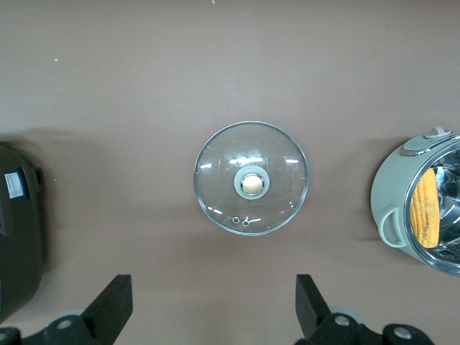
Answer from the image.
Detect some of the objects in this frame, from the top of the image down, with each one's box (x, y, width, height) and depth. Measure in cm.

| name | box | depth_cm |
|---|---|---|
| glass pot lid | [194, 121, 115, 115] | 52.8 |
| light green electric pot | [371, 127, 89, 148] | 49.7 |
| yellow corn cob | [410, 168, 30, 80] | 49.4 |

